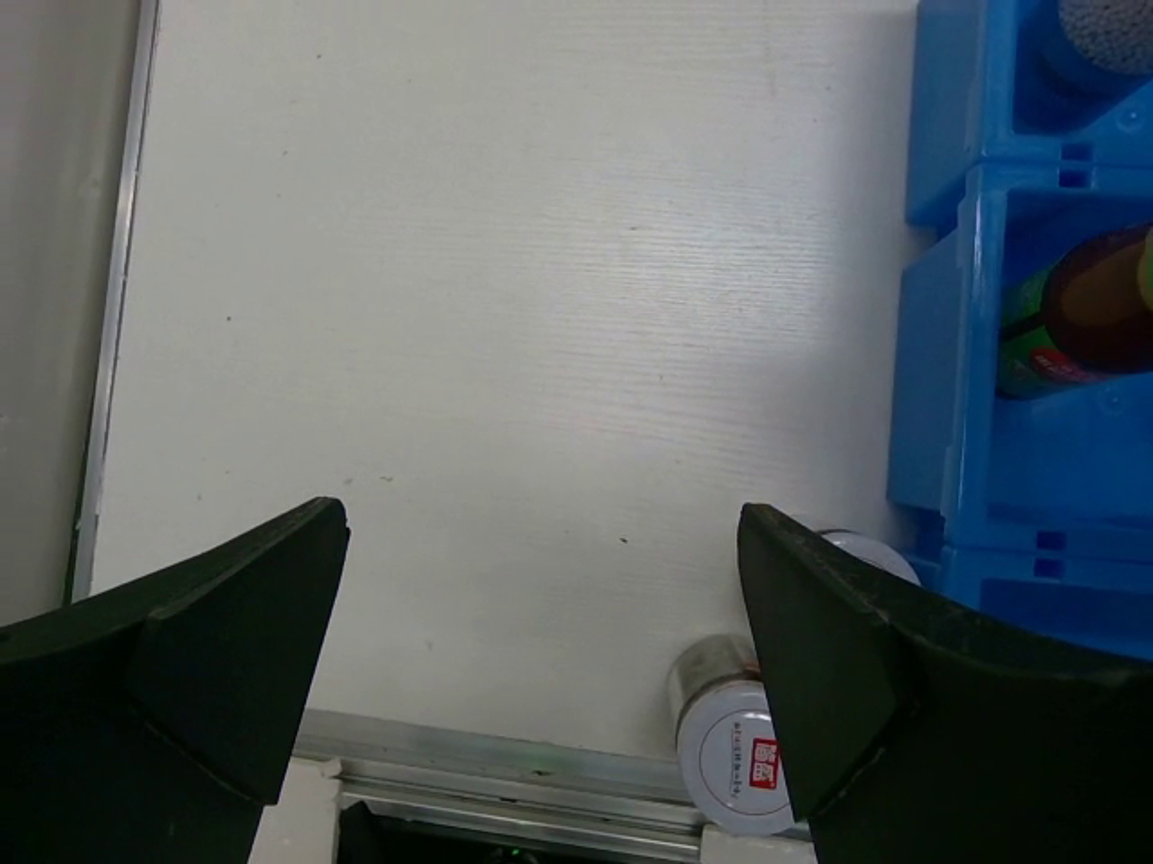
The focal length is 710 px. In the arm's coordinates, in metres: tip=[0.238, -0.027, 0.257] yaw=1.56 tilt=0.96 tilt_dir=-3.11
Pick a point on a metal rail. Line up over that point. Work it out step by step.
Metal rail: pixel (503, 773)
Going straight down, the gripper lands at: (582, 499)
Error right in the image ≈ -0.045 m
Error up in the image ≈ -0.156 m
Image right, in the arm's axes = (cos(yaw), sin(yaw)) = (cos(1.56), sin(1.56)) = (0.011, 1.000)
Image up, in the arm's axes = (-sin(yaw), cos(yaw)) = (-1.000, 0.011)
Move = error right × image right + error up × image up = -0.045 × (0.011, 1.000) + (-0.156) × (-1.000, 0.011) = (0.156, -0.047) m
New position = tip + move = (0.238, -0.027) + (0.156, -0.047) = (0.394, -0.074) m
Length of the move = √(0.156² + (-0.047)²) = 0.163 m
Already lined up (within 0.02 m)? 0.163 ≥ 0.02, so no
